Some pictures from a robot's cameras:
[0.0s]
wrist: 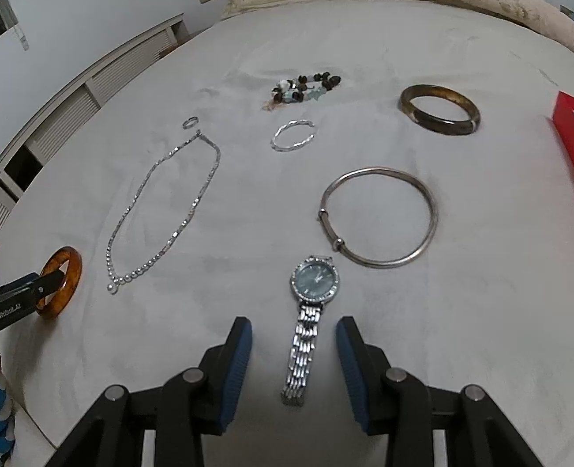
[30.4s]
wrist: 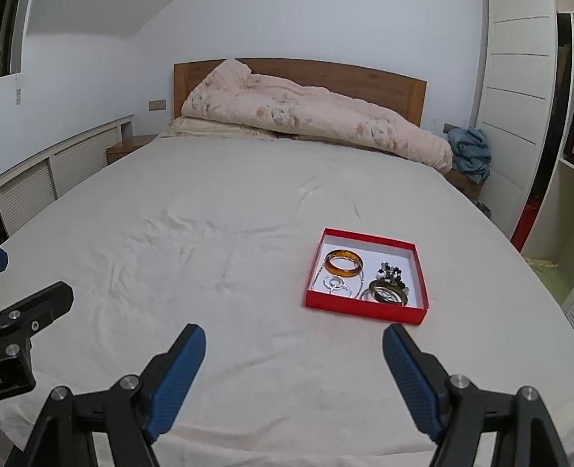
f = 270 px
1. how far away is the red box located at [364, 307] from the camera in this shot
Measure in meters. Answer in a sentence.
Along the camera's viewing axis, the red box located at [364, 307] is 0.400 metres out.
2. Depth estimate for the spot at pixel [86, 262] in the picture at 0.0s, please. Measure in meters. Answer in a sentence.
The camera sees the spot at pixel [86, 262] in the picture at 0.0s at a depth of 0.192 metres.
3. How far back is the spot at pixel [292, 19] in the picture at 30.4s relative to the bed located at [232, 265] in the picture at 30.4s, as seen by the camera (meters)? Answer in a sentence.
Taking the bed located at [232, 265] in the picture at 30.4s as the reference, the spot at pixel [292, 19] in the picture at 30.4s is farther away by 0.933 metres.
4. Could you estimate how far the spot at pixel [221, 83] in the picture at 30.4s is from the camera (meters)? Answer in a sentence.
Measured from the camera, the spot at pixel [221, 83] in the picture at 30.4s is 1.519 metres away.
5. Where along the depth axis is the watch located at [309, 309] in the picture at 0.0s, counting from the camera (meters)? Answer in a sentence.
The range from the camera to the watch located at [309, 309] in the picture at 0.0s is 0.125 metres.
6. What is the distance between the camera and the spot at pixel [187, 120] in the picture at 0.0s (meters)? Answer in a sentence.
From the lens, the spot at pixel [187, 120] in the picture at 0.0s is about 0.286 metres away.
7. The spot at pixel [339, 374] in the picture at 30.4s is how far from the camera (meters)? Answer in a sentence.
The camera sees the spot at pixel [339, 374] in the picture at 30.4s at a depth of 0.322 metres.
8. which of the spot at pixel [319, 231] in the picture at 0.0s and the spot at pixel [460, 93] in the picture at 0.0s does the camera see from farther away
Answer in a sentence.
Comparing the spot at pixel [460, 93] in the picture at 0.0s and the spot at pixel [319, 231] in the picture at 0.0s, the more distant object is the spot at pixel [460, 93] in the picture at 0.0s.
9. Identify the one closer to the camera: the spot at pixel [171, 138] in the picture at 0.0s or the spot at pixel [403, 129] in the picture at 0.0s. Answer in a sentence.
Of the spot at pixel [171, 138] in the picture at 0.0s and the spot at pixel [403, 129] in the picture at 0.0s, the shallower in depth is the spot at pixel [403, 129] in the picture at 0.0s.
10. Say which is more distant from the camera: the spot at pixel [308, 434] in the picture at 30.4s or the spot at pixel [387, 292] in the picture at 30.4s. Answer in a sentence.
Between the spot at pixel [387, 292] in the picture at 30.4s and the spot at pixel [308, 434] in the picture at 30.4s, the one that lies farther from the camera is the spot at pixel [387, 292] in the picture at 30.4s.
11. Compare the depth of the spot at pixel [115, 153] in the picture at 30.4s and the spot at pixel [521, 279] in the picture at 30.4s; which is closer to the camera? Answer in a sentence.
Checking the spot at pixel [115, 153] in the picture at 30.4s against the spot at pixel [521, 279] in the picture at 30.4s, the one with less depth is the spot at pixel [521, 279] in the picture at 30.4s.
